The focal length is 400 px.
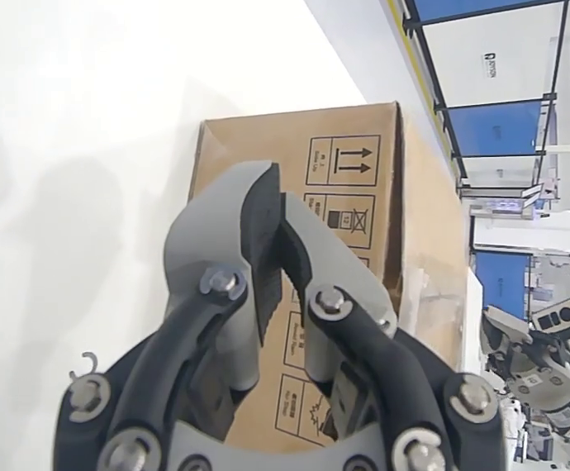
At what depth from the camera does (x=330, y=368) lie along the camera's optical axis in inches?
3.54

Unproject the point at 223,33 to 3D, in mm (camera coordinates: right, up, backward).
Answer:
(-54, 179, -331)

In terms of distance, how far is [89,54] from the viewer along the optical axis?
230 millimetres

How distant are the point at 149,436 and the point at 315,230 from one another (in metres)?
0.07

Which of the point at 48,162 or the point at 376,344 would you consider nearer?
the point at 376,344

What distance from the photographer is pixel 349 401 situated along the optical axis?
0.09 metres

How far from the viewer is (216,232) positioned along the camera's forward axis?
0.10m

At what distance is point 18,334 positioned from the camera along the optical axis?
213mm

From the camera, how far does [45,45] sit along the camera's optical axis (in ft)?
0.68

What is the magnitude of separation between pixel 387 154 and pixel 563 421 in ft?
1.30

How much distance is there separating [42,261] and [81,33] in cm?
13.8

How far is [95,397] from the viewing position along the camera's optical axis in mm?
74

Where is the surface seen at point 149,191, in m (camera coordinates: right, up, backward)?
(-0.098, 0.032, -0.281)

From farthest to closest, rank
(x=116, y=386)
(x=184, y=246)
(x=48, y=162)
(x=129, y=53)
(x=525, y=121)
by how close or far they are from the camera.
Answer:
(x=525, y=121), (x=129, y=53), (x=48, y=162), (x=184, y=246), (x=116, y=386)

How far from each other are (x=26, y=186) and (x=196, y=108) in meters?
0.15

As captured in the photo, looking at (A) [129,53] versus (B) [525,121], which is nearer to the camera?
(A) [129,53]

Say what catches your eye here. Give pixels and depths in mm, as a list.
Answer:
- box (368,223): 228 mm

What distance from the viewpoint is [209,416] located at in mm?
88
